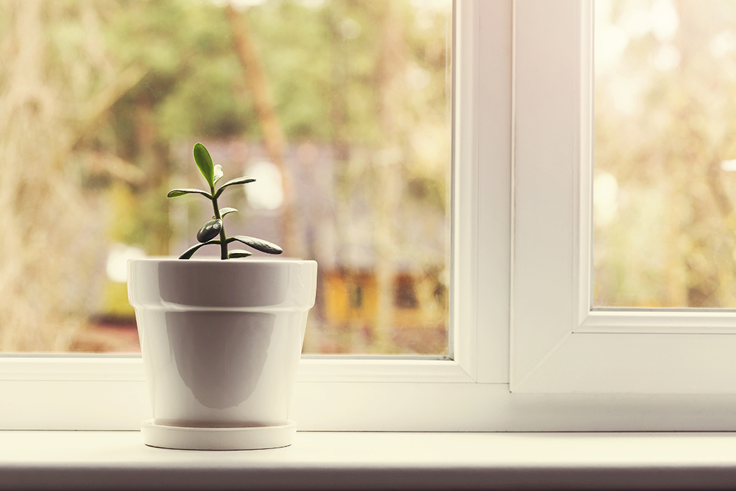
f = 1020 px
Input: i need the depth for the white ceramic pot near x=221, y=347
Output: 66.3 centimeters
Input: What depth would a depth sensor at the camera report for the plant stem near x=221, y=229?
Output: 68.2 centimeters
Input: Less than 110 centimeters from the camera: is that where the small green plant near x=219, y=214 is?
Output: Yes
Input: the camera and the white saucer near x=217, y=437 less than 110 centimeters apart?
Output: Yes
